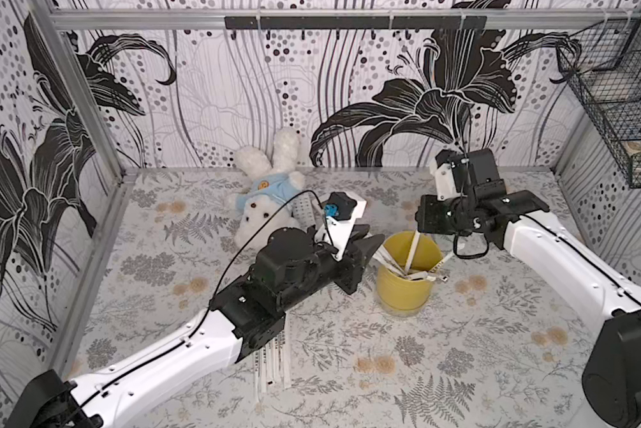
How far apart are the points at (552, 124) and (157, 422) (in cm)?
111.9
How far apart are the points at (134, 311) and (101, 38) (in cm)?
58.2
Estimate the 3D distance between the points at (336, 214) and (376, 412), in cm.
43.9
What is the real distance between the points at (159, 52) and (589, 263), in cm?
90.5
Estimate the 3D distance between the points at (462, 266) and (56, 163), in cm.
91.9
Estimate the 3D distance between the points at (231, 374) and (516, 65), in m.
0.91
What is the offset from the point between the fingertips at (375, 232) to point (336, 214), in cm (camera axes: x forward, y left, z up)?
-11.8, 6.8, 2.9
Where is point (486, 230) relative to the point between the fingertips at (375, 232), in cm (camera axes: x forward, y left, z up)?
-9.1, -14.1, 0.7
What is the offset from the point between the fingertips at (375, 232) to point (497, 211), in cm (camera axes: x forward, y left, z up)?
-10.6, -14.9, 3.3
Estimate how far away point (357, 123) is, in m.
1.19
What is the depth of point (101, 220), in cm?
120.7
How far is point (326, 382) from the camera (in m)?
0.89
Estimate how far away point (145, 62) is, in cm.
103.4
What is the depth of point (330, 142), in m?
1.22
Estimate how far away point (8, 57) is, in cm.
83.9
